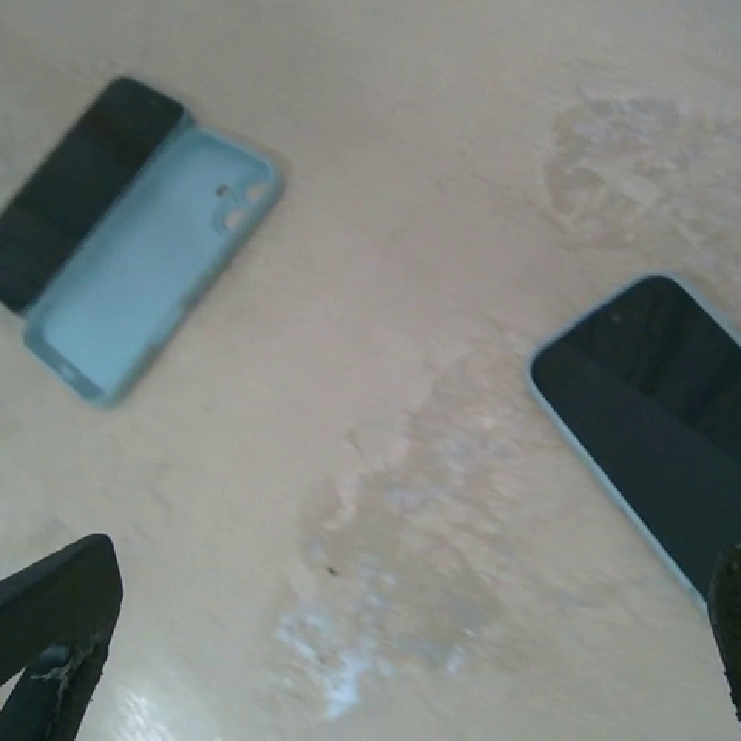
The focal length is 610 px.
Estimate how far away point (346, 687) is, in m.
0.229
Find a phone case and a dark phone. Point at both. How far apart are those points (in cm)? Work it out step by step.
Phone case: at (141, 270), depth ~ 31.4 cm
Dark phone: at (130, 119), depth ~ 34.6 cm
Gap across the image ~ 9.4 cm
Depth gap = 34.6 - 31.4 = 3.2 cm
Distance = sqrt(gap across the image**2 + depth gap**2) = sqrt(9.4**2 + 3.2**2) = 9.9 cm
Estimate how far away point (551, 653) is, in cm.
21.7
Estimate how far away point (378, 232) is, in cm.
29.3
